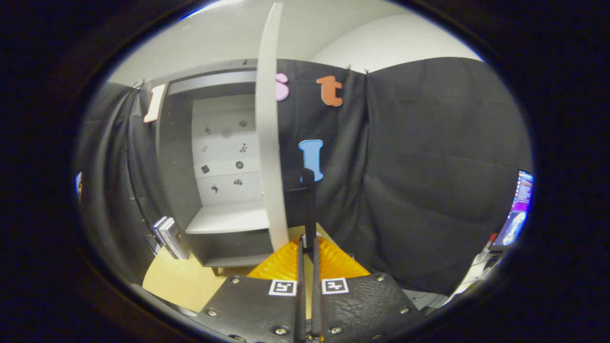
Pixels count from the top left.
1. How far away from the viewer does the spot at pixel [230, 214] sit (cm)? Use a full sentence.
Measured from the camera, the spot at pixel [230, 214] is 54.7 cm away.
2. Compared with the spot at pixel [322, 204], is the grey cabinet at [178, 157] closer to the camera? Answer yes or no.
Yes
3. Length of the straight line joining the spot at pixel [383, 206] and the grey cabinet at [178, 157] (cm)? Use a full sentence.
The segment joining the spot at pixel [383, 206] and the grey cabinet at [178, 157] has a length of 114.9 cm.
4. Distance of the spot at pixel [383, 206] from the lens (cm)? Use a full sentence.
From the lens, the spot at pixel [383, 206] is about 94.2 cm away.
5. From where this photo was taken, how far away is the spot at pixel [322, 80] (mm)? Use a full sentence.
The estimated depth of the spot at pixel [322, 80] from the camera is 799 mm.
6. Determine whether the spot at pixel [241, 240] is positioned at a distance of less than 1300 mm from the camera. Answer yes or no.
Yes
